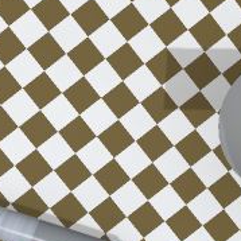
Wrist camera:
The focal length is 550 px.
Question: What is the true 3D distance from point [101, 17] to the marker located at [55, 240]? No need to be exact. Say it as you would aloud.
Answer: Eleven centimetres

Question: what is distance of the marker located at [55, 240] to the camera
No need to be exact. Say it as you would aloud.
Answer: Twenty-seven centimetres

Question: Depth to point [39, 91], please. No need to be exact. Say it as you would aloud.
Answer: Twenty-eight centimetres

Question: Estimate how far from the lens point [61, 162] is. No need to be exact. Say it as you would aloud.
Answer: Twenty-eight centimetres

